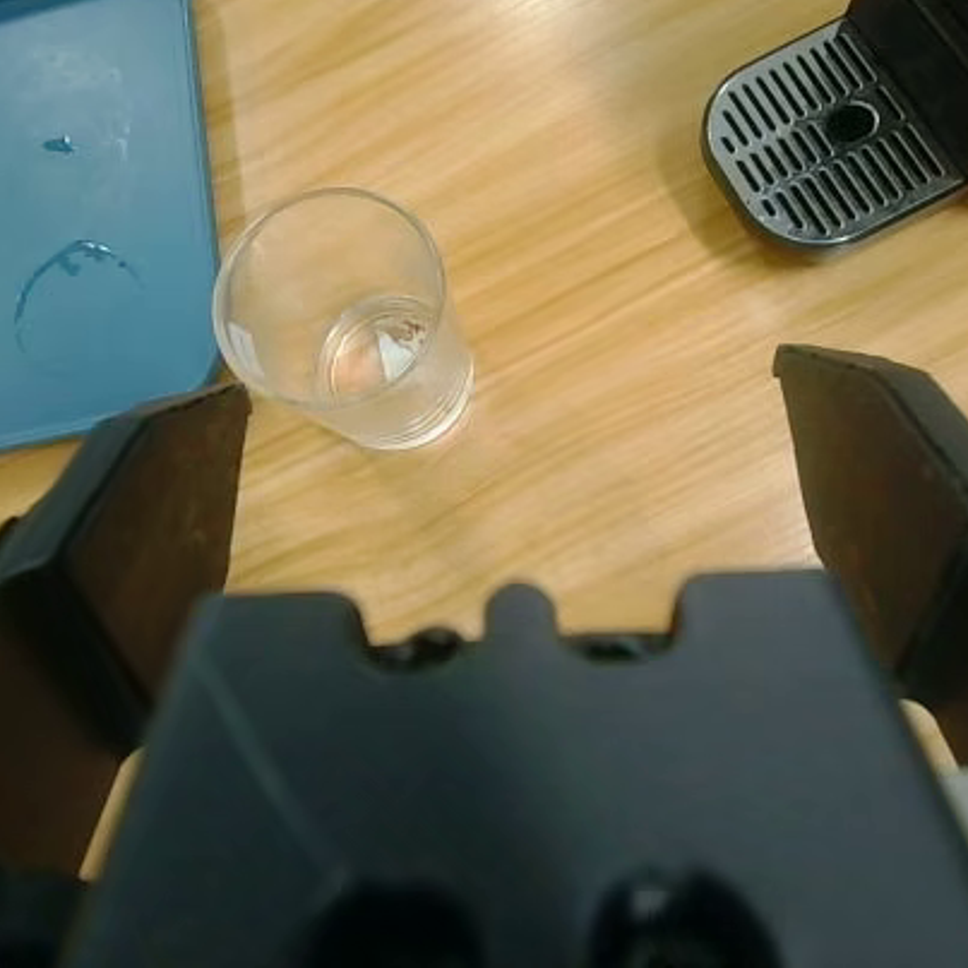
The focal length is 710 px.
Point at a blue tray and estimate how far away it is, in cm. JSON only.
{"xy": [32, 205], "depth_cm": 32.7}
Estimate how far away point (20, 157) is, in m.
0.33
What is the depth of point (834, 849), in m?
0.04
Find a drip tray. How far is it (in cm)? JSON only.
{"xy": [817, 145], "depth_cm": 27.2}
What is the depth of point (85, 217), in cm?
32.3
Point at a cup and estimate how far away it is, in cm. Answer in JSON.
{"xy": [332, 308], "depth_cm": 29.9}
